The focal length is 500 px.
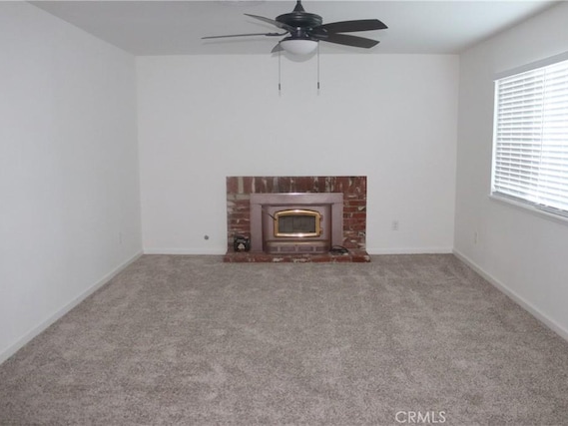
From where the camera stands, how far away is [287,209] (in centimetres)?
566

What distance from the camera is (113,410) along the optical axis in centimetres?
255

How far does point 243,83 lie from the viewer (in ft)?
18.5

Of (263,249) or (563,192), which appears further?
(263,249)

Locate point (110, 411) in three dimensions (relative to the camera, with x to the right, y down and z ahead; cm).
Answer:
(-87, 99, 254)

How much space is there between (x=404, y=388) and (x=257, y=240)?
3223 millimetres

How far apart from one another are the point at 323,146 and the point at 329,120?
297mm

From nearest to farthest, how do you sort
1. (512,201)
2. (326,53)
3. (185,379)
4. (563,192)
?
(185,379) → (563,192) → (512,201) → (326,53)

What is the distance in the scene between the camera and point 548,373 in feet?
9.33

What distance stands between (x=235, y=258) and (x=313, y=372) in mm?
2689

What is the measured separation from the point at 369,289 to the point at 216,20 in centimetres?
257

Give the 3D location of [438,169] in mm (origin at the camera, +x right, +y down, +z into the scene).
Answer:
(1762, -500, 5714)

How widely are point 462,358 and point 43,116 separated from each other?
324cm

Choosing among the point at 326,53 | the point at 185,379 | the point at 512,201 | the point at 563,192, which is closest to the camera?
the point at 185,379

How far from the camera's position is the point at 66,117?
3.94 m

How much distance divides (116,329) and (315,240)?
264 cm

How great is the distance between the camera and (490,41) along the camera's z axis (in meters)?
4.60

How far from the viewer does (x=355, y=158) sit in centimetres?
573

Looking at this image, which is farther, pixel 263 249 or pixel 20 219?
pixel 263 249

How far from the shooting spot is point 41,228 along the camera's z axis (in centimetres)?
357

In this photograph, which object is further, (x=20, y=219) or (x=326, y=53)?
(x=326, y=53)

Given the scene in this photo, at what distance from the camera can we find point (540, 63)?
362 cm

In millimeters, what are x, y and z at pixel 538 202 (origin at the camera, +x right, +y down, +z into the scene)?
(1912, -83, 3756)
